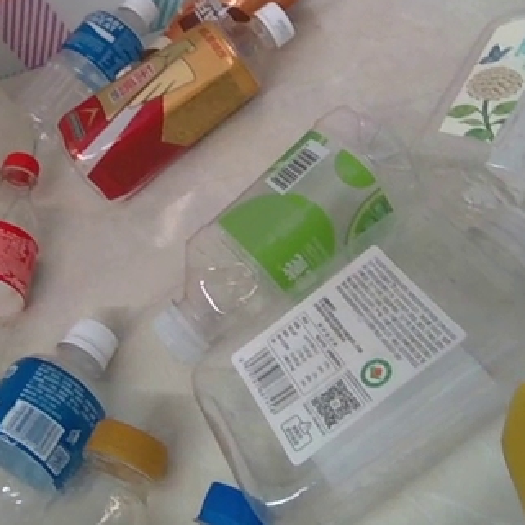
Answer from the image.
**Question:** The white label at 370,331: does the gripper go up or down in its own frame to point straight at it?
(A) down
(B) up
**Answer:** A

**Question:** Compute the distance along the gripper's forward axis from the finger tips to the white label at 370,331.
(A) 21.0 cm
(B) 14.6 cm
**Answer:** B

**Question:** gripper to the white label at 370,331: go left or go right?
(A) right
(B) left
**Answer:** A

